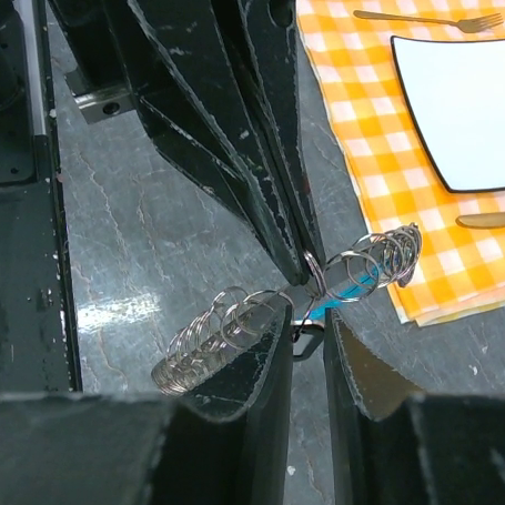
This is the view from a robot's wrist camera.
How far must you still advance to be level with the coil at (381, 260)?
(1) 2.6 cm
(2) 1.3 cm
1
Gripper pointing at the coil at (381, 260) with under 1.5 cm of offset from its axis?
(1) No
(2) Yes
1
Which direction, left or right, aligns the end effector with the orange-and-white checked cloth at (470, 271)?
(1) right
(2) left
1
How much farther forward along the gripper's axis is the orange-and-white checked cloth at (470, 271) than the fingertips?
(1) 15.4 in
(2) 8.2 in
2
